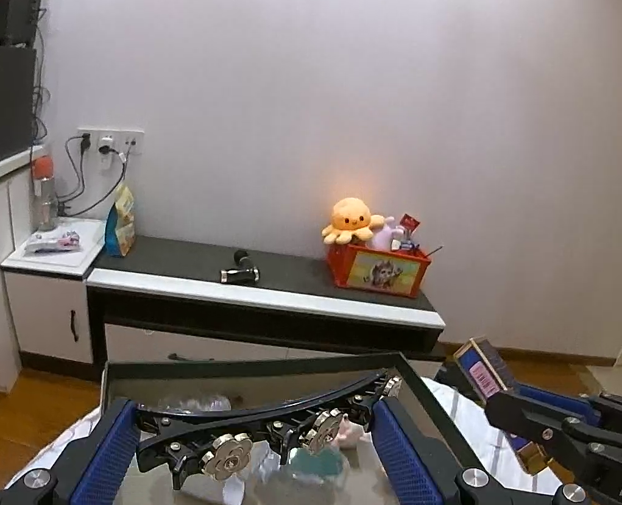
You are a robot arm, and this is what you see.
Q1. For the long black hair clip located at 262,426 and the dark-rimmed storage box located at 432,408, whose distance to the camera is larger?
A1. dark-rimmed storage box

Q2. which one closer to camera, the surface at 535,198 or the blue box located at 484,368?
A2. blue box located at 484,368

Q3. distance from camera to the surface at 466,126 in cm? No need to be exact. Digits only.
A3. 132

Q4. Calculate the distance from the blue box located at 484,368 to the long black hair clip located at 262,426. Report lengths in cm. No need to be exact. Digits only.
A4. 12

Q5. What is the depth value of the surface at 496,357 in cm? No need to be exact. Digits only.
A5. 18

Q6. Of the surface at 180,454 and the surface at 554,328, is the latter farther from the camera? Answer yes or no.
A6. Yes

Q7. Is the surface at 254,391 more than 20 cm from where the picture was taken? Answer yes or no.
A7. Yes

